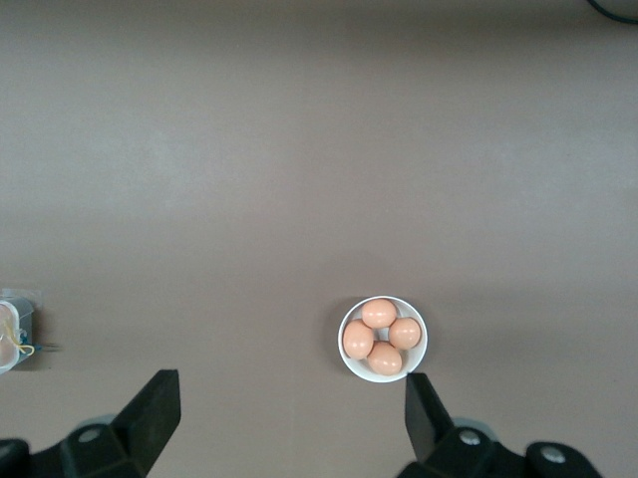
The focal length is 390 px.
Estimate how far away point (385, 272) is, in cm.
55.2
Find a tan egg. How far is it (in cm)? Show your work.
Position in the image: (384, 360)
Opposite edges: (371, 352), (401, 368)
Span in the image = sqrt((401 - 371)^2 + (368 - 352)^2) = 34 px
Real span ≈ 4.4 cm
Depth = focal length * real span / span in the image = 390 * 4.4 / 34 = 50.5 cm
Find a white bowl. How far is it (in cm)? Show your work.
Position in the image: (413, 356)
Opposite edges: (338, 339), (427, 339)
Span in the image = 427 - 338 = 89 px
Real span ≈ 12.0 cm
Depth = focal length * real span / span in the image = 390 * 12.0 / 89 = 52.6 cm
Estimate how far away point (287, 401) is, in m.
0.570
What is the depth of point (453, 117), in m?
0.534
